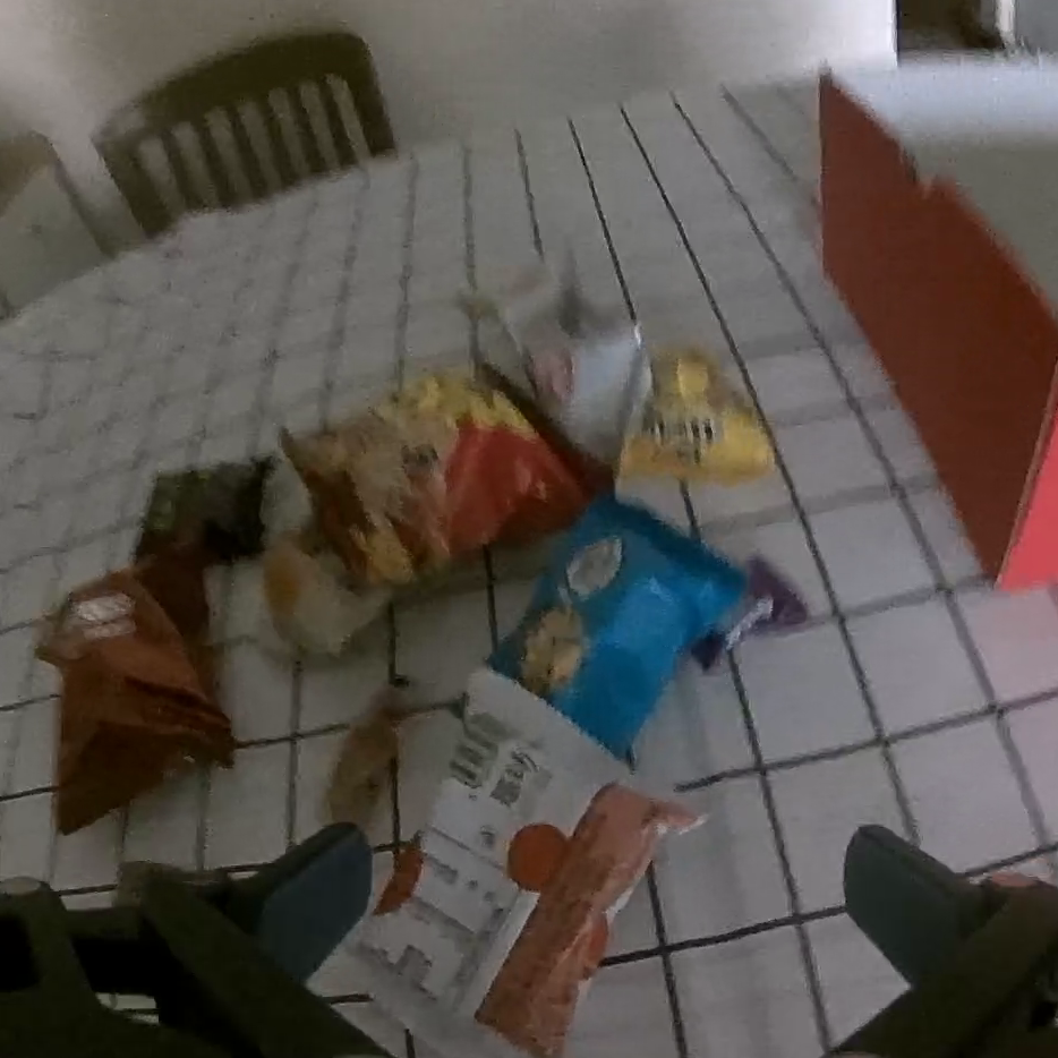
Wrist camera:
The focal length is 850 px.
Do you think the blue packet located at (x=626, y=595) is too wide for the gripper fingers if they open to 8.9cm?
nope

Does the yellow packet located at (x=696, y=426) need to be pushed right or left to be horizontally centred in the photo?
left

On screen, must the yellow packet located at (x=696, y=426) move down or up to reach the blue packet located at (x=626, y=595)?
down

